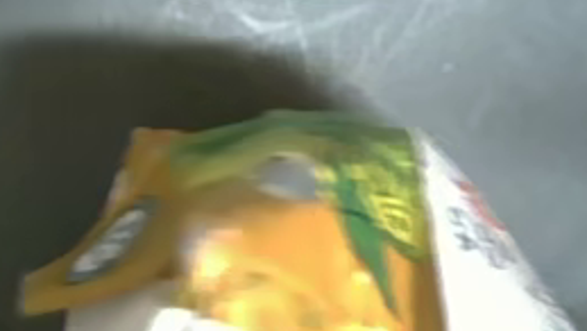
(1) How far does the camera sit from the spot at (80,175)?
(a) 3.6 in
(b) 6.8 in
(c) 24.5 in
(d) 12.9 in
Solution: a
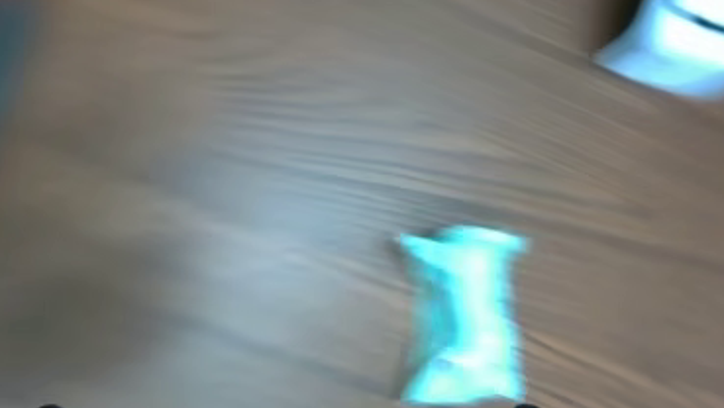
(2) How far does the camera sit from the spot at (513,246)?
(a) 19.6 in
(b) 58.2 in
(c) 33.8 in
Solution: a
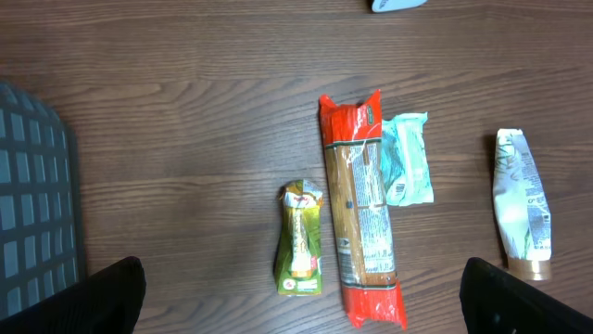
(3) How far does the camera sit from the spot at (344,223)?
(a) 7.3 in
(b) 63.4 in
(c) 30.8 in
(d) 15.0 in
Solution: d
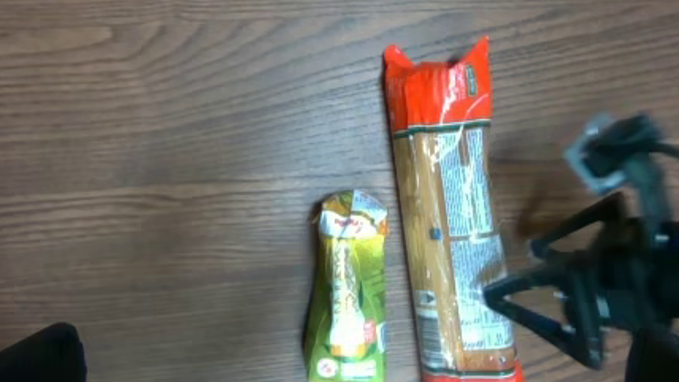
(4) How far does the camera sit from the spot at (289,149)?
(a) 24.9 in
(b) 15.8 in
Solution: b
